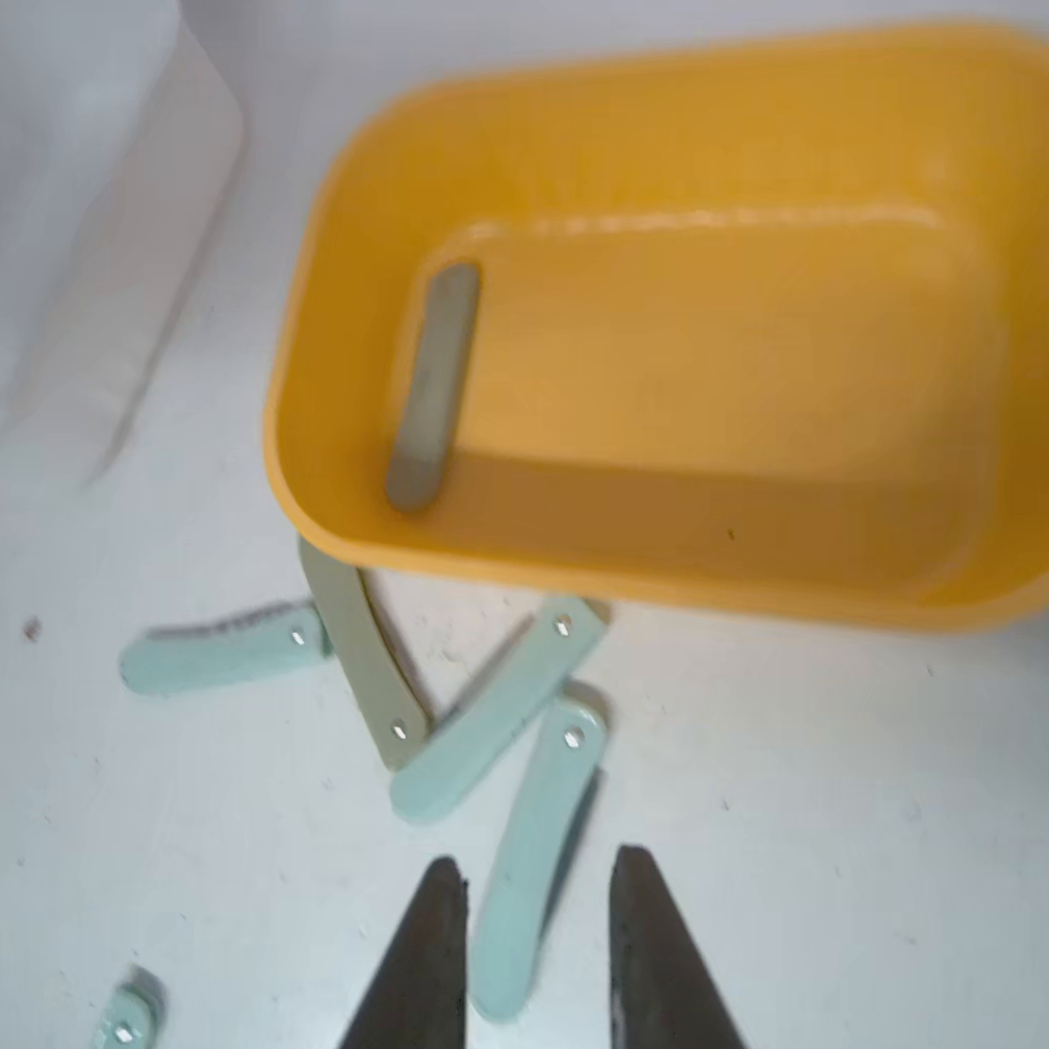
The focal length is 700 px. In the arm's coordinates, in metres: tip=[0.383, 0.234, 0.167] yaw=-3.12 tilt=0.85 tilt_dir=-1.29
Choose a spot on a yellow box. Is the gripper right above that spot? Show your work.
Yellow box: pixel (808, 389)
Spot straight below the gripper: (604, 813)
Offset right in the picture ≈ 0.078 m
Offset up in the picture ≈ 0.127 m
Picture right, in the arm's axes = (cos(yaw), sin(yaw)) = (cos(-3.12), sin(-3.12)) = (-1.000, -0.022)
Picture up, in the arm's axes = (-sin(yaw), cos(yaw)) = (0.022, -1.000)
Move = offset right × picture right + offset up × picture up = 0.078 × (-1.000, -0.022) + 0.127 × (0.022, -1.000) = (-0.075, -0.129) m
New position = tip + move = (0.383, 0.234) + (-0.075, -0.129) = (0.308, 0.105) m
Distance to move = √((-0.075)² + (-0.129)²) = 0.149 m
Lined up (within 0.02 m)? 0.149 ≥ 0.02, so no
